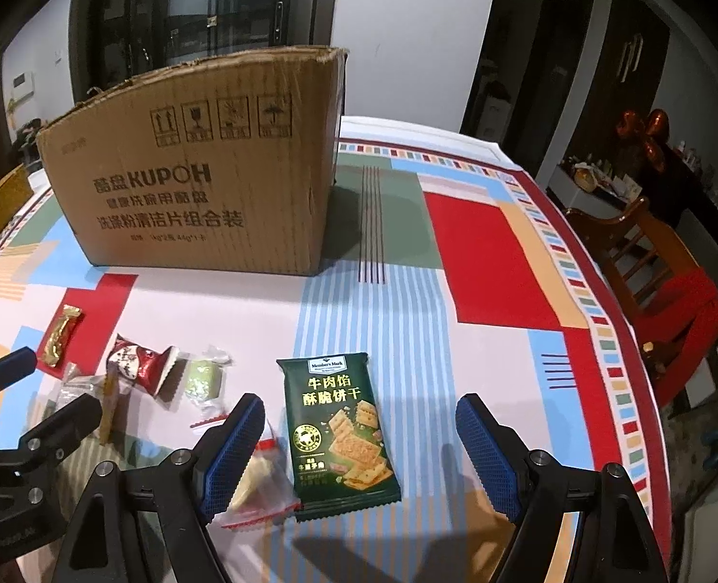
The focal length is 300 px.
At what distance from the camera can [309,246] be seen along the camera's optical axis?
0.190 m

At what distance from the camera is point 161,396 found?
140 mm

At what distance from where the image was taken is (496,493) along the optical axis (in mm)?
67

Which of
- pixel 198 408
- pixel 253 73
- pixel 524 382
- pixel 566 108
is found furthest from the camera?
pixel 566 108

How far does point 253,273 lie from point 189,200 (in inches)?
2.92

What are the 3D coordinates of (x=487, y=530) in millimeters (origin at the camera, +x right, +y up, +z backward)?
(69, -126, -108)

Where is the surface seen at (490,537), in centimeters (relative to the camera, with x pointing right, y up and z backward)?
(7.1, -13.0, -10.5)

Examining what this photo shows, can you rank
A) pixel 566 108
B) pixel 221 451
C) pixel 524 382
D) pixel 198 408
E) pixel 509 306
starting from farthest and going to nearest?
1. pixel 566 108
2. pixel 509 306
3. pixel 524 382
4. pixel 198 408
5. pixel 221 451

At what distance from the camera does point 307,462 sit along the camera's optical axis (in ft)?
0.403

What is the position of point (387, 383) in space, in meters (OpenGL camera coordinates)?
(0.017, -0.053, -0.165)

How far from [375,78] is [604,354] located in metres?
1.228

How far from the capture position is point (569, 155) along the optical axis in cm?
168.2

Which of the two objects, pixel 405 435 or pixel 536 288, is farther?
pixel 536 288

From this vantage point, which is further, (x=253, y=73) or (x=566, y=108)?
(x=566, y=108)

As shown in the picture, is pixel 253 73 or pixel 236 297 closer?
pixel 253 73

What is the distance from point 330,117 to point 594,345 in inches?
10.61

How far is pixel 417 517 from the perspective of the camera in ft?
0.377

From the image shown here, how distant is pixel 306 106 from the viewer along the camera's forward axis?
0.387 ft

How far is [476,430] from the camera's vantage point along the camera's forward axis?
90 millimetres

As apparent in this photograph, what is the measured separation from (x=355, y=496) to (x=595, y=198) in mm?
2292

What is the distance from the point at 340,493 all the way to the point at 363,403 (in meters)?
0.048

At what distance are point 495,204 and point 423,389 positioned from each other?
271mm

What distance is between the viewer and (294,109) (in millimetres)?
118
